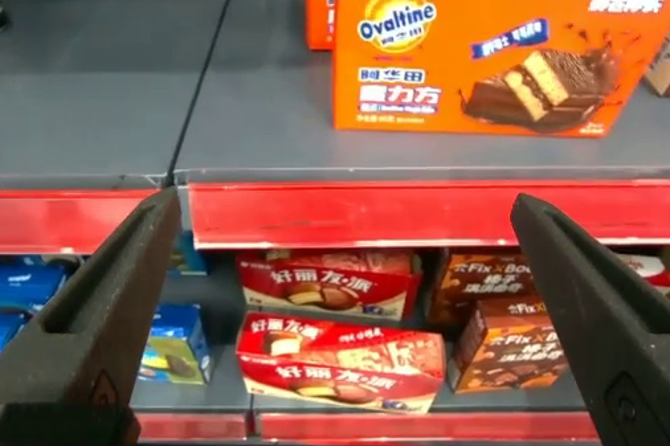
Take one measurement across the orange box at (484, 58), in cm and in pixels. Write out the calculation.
Real size ≈ 16.8 cm
Edge pixels: (334, 58), (650, 58)
Size in the image = 650 − 334 = 316 px
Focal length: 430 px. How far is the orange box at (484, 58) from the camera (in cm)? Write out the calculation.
Distance from the camera = focal length × real size / size in the image = 430 × 16.8 / 316 = 22.9 cm
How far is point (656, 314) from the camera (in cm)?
8.0
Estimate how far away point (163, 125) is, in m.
0.289
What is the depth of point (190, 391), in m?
0.567
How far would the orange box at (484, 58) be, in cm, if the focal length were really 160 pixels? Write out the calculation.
Distance from the camera = focal length × real size / size in the image = 160 × 16.8 / 316 = 8.5 cm
